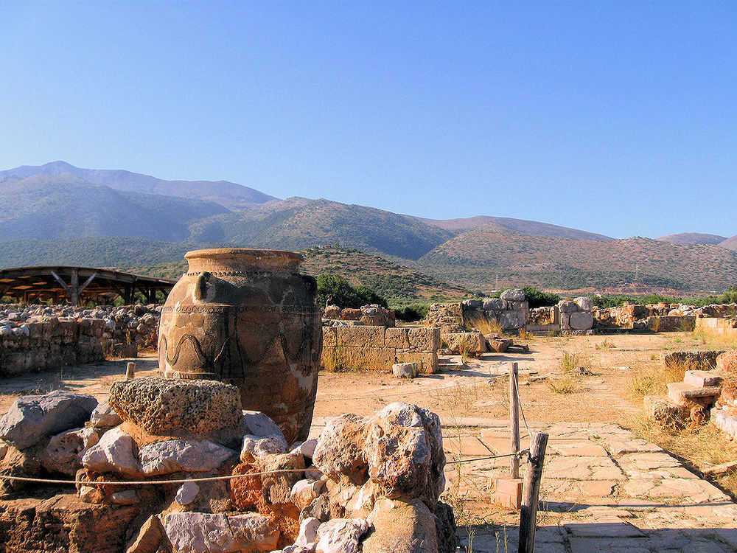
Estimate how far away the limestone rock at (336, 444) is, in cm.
242.2
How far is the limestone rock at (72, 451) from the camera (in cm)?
297.5
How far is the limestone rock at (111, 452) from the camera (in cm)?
275.6
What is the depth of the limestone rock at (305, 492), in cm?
248.2
